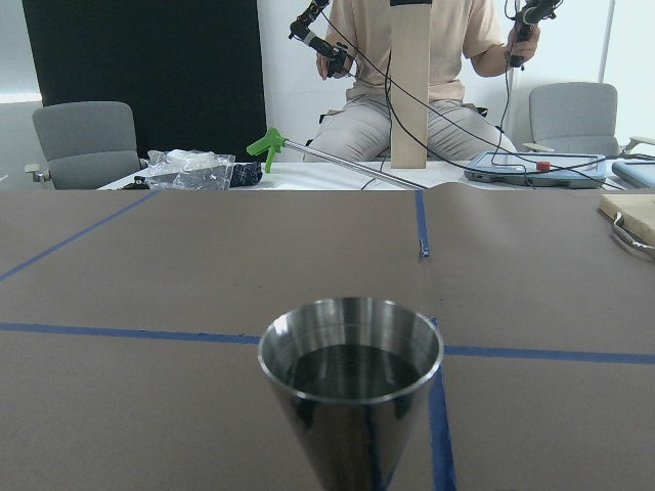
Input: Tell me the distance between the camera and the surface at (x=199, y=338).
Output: 34.6 cm
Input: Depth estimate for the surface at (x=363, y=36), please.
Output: 160.9 cm
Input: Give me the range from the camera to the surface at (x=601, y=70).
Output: 229.8 cm
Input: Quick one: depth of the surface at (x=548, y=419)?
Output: 25.6 cm
